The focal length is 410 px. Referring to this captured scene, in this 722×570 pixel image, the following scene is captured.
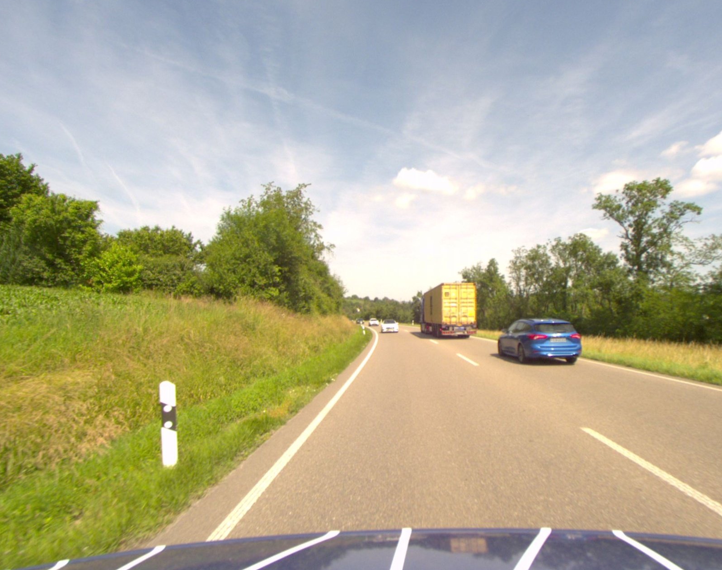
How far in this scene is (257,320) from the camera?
711 inches

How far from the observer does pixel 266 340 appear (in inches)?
591

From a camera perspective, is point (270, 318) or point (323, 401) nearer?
point (323, 401)

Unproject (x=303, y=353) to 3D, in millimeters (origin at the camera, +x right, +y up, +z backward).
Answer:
(-2200, -2778, -16585)

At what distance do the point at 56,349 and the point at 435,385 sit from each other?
25.7ft

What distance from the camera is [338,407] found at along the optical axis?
312 inches

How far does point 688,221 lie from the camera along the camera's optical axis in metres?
44.0

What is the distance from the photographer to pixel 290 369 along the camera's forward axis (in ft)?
45.2

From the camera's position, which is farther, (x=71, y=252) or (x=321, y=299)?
(x=321, y=299)

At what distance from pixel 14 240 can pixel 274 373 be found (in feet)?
62.0

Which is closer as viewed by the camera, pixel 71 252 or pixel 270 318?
pixel 270 318

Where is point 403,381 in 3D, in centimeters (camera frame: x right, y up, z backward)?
(118, -257, -1064)

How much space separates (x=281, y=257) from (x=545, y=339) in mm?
19251

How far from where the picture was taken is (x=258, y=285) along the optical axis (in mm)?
24972

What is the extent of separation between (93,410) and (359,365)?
9436 mm

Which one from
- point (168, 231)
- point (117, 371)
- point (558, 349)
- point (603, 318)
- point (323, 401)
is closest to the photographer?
point (117, 371)

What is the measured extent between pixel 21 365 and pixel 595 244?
66.6m

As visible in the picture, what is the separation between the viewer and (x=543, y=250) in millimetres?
65769

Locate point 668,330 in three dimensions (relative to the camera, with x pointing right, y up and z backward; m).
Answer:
(34.69, -5.01, -42.29)

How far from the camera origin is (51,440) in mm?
5318

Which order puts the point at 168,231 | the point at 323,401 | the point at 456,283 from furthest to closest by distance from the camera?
the point at 168,231 > the point at 456,283 > the point at 323,401

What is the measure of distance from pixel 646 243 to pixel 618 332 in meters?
12.6

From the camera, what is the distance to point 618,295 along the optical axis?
47.9 meters
